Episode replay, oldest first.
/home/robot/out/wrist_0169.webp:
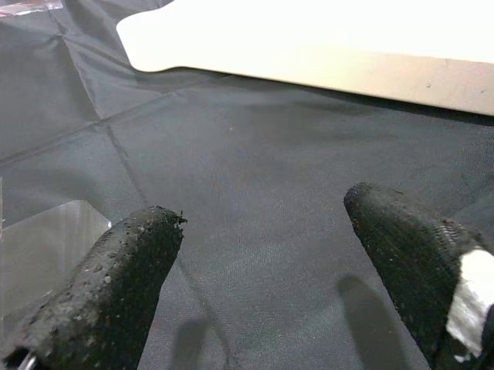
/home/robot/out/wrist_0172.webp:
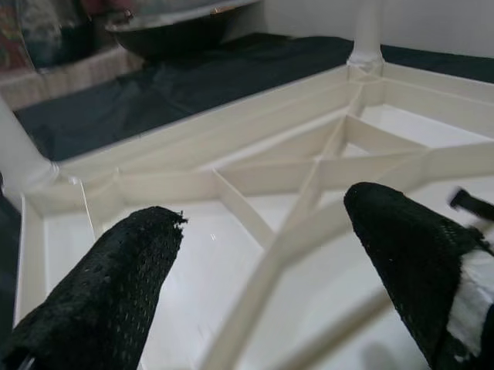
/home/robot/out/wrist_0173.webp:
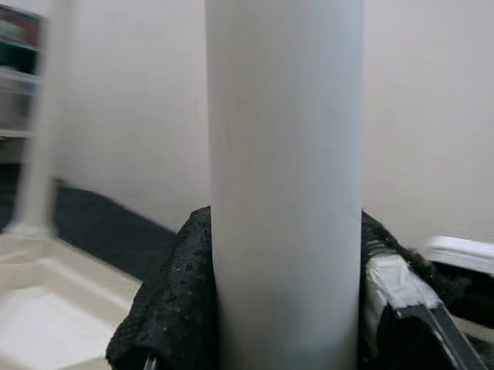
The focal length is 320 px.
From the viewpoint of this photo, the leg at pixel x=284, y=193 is 5.7 cm away.
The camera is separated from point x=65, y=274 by 44.4 cm.
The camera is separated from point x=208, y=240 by 6.9 cm.
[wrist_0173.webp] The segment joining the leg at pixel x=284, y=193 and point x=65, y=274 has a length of 48.4 cm.
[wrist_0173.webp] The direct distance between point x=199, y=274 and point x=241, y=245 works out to 1.0 cm.
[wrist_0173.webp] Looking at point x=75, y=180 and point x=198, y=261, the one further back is point x=75, y=180.
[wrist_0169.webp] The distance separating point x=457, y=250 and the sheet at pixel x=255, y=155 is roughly 15.5 cm.
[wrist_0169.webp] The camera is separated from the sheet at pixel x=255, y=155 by 20.9 cm.
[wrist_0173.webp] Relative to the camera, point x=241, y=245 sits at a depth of 6.0 cm.
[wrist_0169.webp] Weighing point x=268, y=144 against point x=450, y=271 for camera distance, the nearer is point x=450, y=271.
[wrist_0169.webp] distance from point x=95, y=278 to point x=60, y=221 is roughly 14.5 cm
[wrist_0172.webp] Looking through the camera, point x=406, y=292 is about 7.6 cm away.
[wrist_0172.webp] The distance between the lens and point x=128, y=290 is 6.7 cm.
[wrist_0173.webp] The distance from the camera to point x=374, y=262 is 6.3 cm.
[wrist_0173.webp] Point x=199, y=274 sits 6.1 cm from the camera.
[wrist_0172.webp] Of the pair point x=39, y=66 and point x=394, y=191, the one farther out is point x=39, y=66.
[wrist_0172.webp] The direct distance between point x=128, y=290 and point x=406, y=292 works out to 6.4 cm.
